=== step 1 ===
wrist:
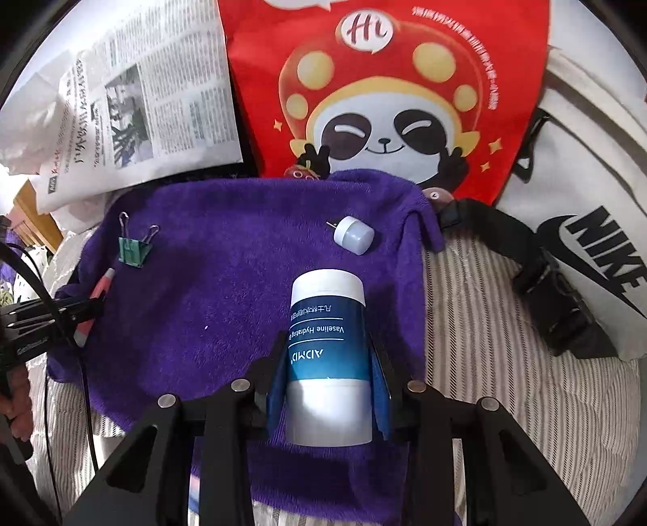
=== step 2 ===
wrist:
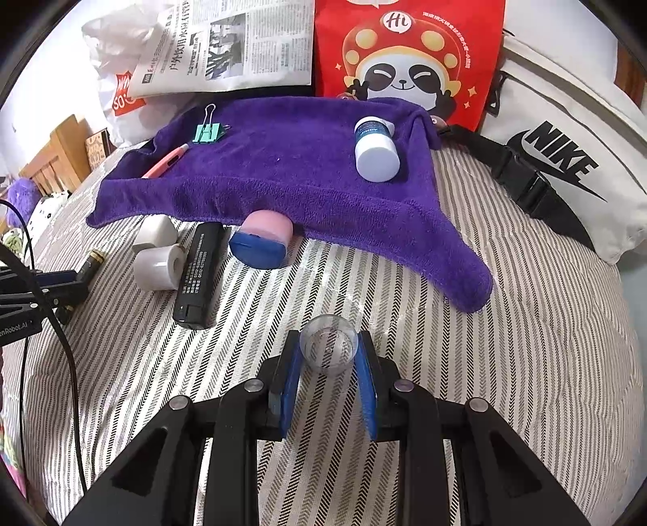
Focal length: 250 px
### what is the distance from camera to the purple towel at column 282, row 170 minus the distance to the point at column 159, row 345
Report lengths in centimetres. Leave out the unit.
9

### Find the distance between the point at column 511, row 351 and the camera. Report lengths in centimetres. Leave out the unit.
12

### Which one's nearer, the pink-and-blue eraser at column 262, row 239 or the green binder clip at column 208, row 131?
pink-and-blue eraser

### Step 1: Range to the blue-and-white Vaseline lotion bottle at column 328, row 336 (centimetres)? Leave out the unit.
10

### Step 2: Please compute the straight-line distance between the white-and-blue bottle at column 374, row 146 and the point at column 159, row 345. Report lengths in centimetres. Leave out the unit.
21

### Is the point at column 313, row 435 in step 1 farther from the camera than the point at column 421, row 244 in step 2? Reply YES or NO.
NO

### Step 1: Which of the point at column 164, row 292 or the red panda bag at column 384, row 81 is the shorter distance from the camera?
red panda bag at column 384, row 81

